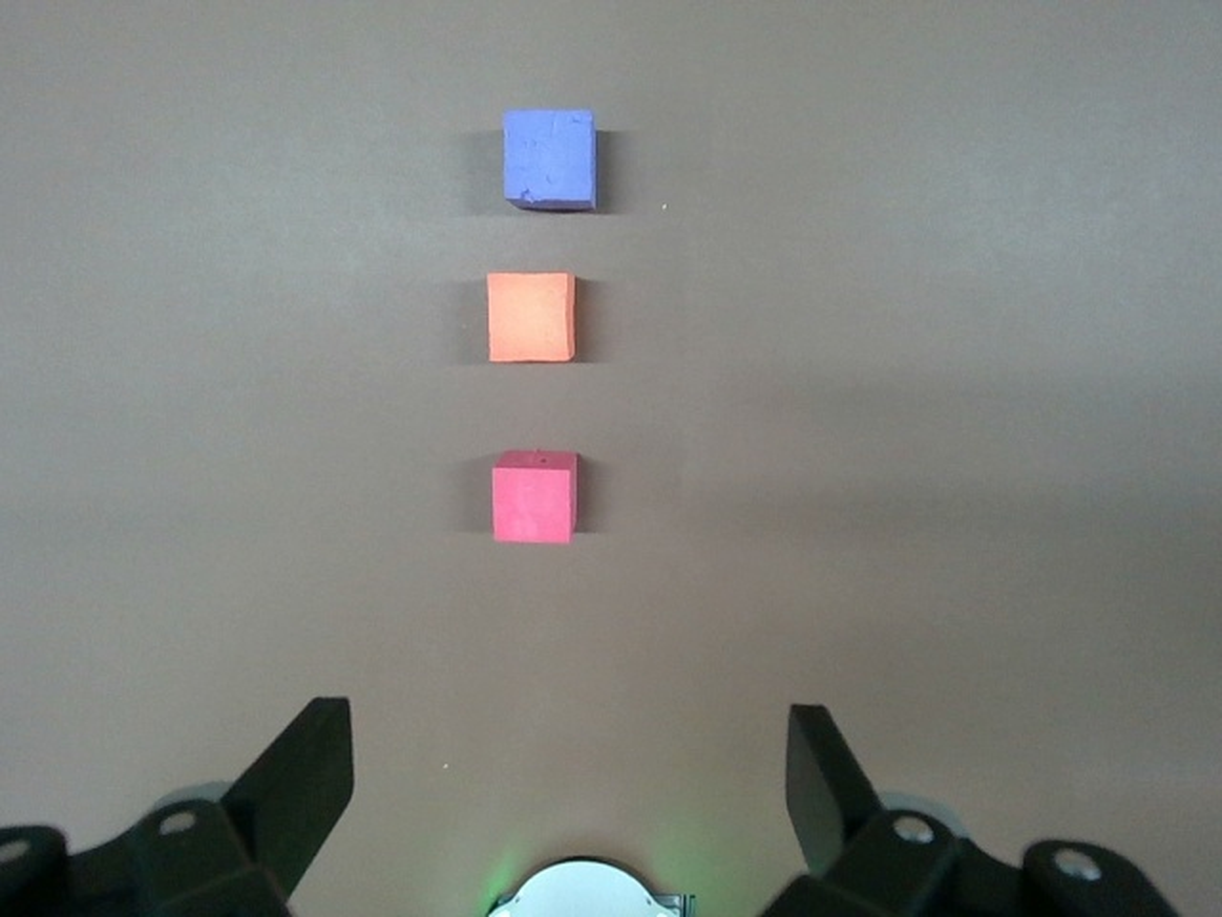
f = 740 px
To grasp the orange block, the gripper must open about 59 mm.
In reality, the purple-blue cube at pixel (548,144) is 62 mm wide.
